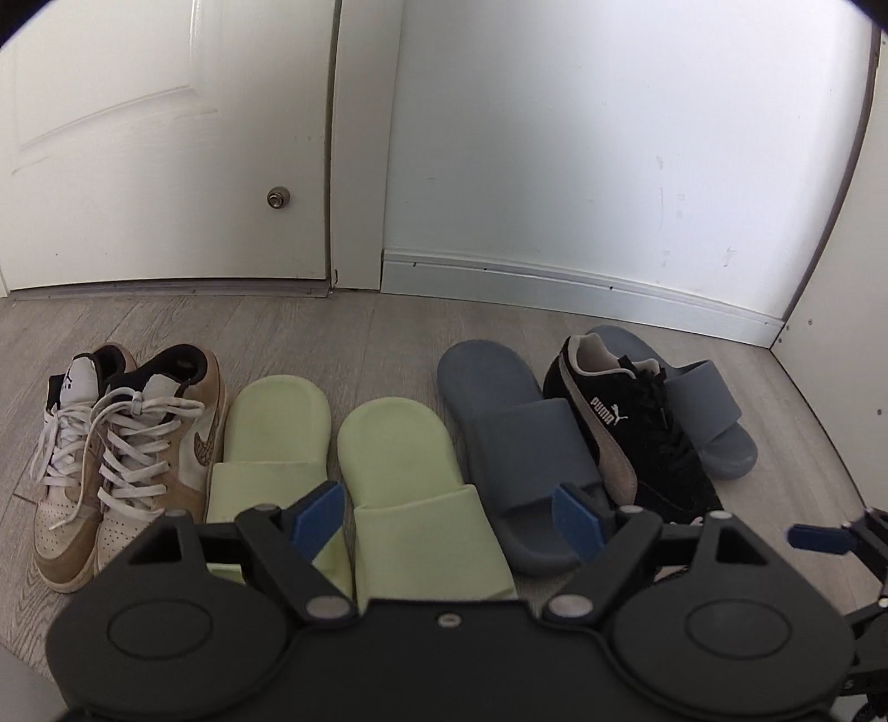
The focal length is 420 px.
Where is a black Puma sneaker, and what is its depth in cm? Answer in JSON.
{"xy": [649, 462], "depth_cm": 35.1}
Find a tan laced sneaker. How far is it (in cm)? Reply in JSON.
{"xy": [159, 420], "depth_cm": 28.3}
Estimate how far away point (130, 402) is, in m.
0.270
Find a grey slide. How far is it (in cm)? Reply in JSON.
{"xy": [525, 445], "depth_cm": 36.2}
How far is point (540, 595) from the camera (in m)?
0.324
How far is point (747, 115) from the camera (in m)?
0.365
